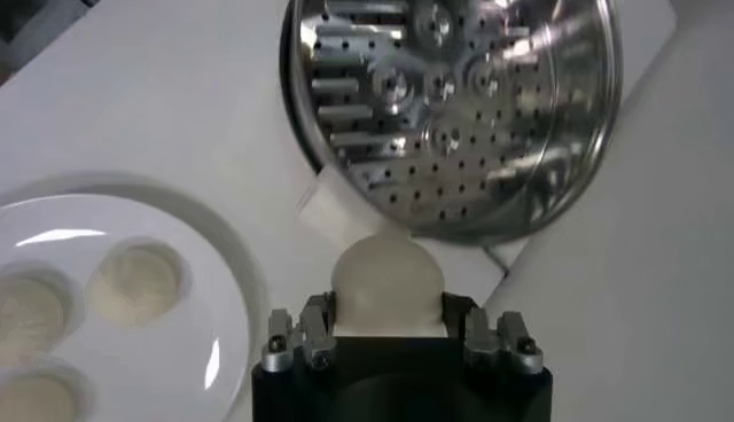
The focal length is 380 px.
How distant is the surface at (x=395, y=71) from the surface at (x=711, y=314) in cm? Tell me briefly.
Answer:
roughly 49.5 centimetres
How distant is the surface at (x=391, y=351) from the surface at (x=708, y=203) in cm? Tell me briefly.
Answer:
roughly 57.8 centimetres
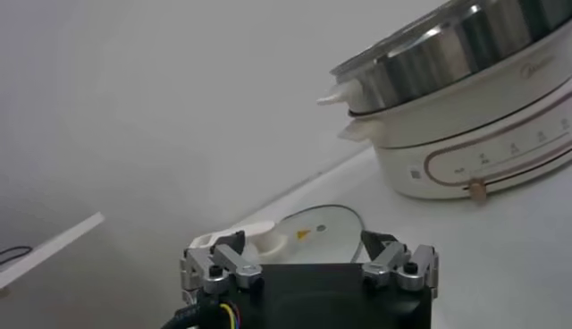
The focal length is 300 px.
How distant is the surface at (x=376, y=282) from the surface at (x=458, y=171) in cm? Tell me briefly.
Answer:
roughly 23.7 centimetres
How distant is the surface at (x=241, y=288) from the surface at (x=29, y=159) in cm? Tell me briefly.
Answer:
roughly 83.3 centimetres
